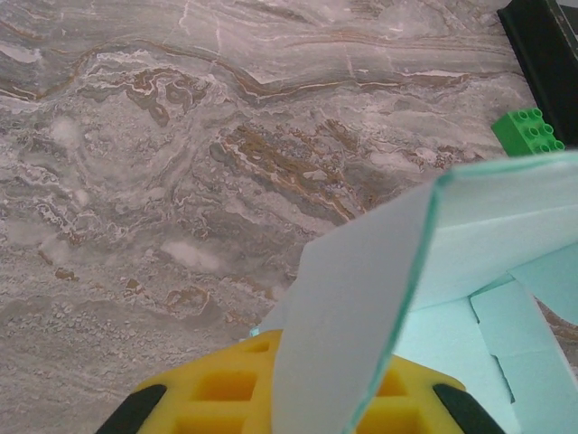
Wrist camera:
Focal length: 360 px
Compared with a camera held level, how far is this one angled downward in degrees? 64 deg.
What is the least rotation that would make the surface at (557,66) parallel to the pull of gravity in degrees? 4 deg.
